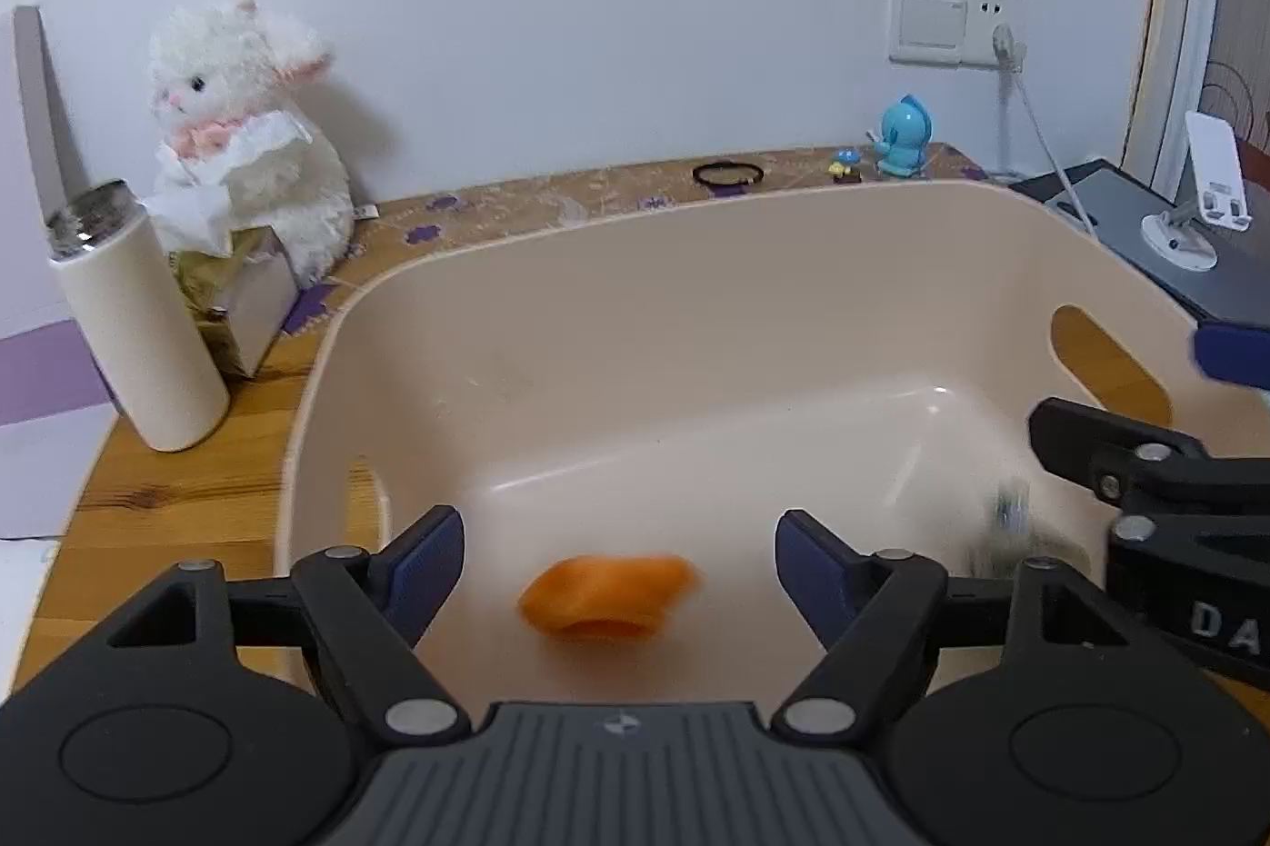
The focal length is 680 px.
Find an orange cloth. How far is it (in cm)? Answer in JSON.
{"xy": [607, 596], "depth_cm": 23.7}
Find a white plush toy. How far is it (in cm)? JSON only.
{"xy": [244, 128], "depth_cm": 39.8}
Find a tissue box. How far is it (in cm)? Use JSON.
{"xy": [244, 301], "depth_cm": 38.0}
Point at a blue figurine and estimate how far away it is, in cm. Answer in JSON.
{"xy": [897, 137], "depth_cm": 53.6}
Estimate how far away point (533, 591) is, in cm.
25.0
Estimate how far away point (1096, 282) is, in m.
0.230
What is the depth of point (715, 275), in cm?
27.6
